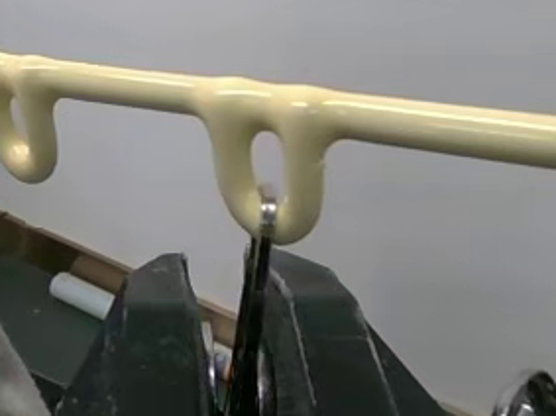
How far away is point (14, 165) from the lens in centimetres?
9.5

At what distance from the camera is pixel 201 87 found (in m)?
0.092

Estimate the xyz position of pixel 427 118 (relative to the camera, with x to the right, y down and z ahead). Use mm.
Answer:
(15, -9, 83)

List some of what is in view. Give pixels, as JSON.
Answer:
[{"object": "clip", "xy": [248, 405]}, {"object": "hanger bar", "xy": [111, 87]}]

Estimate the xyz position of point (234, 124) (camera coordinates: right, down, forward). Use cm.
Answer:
(-0.5, -0.9, 8.7)

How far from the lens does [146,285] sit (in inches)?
3.33

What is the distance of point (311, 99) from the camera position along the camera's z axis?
8.4cm

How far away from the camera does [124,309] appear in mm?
80

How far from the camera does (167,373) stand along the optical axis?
0.230ft

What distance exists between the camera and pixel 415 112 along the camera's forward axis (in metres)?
0.083

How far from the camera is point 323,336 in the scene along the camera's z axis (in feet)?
0.258
